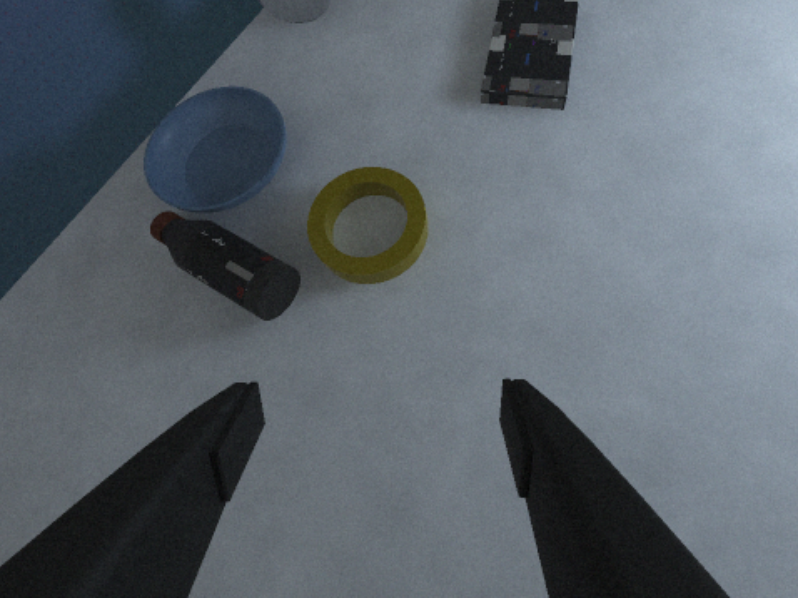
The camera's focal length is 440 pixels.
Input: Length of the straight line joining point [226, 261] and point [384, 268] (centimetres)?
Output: 13 cm
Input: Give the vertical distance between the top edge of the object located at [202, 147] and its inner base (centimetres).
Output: 3 cm
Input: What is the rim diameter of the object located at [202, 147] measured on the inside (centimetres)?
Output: 14 cm
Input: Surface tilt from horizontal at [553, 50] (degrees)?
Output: 0 degrees
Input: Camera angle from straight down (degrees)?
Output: 20 degrees
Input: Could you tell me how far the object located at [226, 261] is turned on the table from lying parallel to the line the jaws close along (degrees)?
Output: 31 degrees
